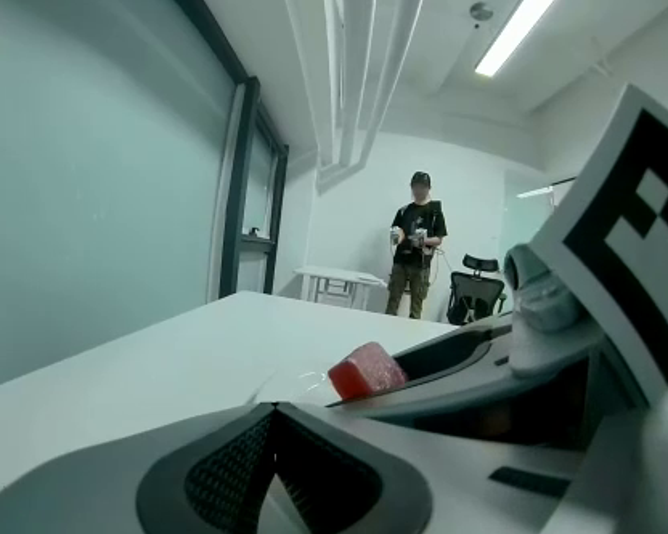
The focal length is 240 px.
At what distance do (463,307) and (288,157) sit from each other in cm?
235.7

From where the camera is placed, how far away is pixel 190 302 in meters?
0.956

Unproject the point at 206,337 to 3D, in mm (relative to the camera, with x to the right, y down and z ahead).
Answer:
(-165, 93, 278)

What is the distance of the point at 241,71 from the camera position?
1003 millimetres

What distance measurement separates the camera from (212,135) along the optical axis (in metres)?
0.956

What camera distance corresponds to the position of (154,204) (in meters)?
0.654

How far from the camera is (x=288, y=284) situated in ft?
7.225

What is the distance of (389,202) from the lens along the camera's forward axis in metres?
3.169

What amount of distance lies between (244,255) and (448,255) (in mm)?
2645

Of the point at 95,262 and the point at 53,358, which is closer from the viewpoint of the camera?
the point at 53,358

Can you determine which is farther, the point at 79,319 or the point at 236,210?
the point at 236,210

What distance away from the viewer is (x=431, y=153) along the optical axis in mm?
3166

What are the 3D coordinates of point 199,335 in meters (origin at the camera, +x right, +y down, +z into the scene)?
(-0.173, 0.090, 0.275)

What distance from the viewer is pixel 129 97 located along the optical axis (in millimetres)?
453

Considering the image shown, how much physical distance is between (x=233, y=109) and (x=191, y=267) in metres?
0.843

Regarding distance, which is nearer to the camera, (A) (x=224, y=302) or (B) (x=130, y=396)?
(B) (x=130, y=396)

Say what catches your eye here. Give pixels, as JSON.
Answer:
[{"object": "meat", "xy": [368, 371]}, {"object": "person", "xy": [413, 242]}]

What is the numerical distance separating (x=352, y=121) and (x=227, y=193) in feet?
4.632
